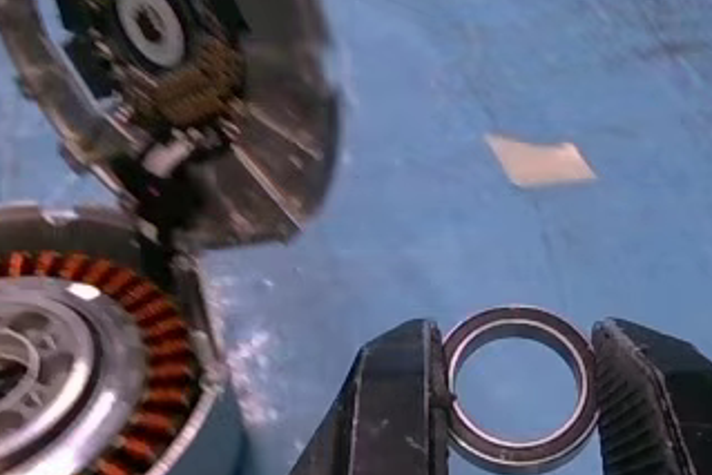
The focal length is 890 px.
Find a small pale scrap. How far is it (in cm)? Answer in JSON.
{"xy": [532, 166], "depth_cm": 26.6}
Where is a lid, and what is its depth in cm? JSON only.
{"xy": [179, 83], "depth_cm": 16.0}
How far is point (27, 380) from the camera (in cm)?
16.0
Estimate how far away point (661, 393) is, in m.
0.08
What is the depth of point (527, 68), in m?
0.31
